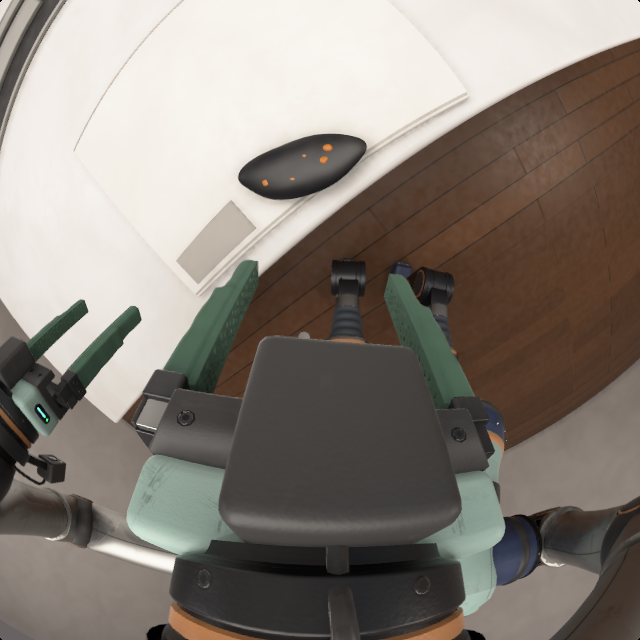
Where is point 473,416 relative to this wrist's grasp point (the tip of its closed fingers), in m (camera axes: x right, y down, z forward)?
(0.047, 0.057, -0.093)

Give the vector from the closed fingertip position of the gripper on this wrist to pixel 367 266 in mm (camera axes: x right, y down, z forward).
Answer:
(218, -222, 1065)

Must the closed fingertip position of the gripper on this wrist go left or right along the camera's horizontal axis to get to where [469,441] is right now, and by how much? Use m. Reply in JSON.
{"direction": "right", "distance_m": 0.036}

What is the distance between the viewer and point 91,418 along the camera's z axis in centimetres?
206.0

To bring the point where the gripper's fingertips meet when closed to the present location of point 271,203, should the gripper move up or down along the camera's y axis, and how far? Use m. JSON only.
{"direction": "up", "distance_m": 0.161}

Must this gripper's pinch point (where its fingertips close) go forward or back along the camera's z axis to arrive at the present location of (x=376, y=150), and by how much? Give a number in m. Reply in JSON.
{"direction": "forward", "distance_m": 0.179}

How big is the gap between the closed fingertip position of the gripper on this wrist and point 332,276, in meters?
0.628

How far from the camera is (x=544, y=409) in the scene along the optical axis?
1720 mm

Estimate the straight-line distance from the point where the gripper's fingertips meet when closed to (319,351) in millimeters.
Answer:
123

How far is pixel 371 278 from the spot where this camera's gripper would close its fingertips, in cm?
113.6

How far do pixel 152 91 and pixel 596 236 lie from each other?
2.005 m

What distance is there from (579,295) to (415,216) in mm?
1247

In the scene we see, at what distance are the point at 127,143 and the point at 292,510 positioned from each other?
590mm

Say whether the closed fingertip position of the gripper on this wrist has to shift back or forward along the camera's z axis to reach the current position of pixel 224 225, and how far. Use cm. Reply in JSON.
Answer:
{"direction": "forward", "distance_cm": 25.8}

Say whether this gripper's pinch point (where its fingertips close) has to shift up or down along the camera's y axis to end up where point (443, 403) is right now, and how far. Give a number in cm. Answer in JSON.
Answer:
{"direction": "down", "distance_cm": 5.4}

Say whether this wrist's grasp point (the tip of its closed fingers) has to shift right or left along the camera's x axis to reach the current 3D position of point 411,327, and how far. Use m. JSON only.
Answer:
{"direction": "right", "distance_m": 0.040}

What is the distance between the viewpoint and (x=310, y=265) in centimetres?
125.5

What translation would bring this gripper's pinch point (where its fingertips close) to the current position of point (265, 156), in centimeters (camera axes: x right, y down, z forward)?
(-8.1, -21.1, 17.3)

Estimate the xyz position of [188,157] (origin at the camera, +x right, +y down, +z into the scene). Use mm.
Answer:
(-221, -273, 362)

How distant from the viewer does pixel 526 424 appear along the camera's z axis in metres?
1.835
